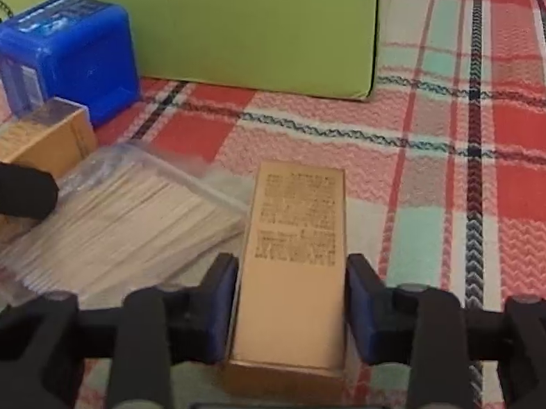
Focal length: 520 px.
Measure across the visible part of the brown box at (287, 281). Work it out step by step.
Actual size ≈ 2.7 cm
Edge pixels: (239, 276), (343, 288)
Size in pixels = √((343 − 239)² + (288 − 276)²) = 105 px
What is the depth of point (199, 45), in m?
0.260
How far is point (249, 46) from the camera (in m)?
0.253
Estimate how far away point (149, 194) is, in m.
0.199
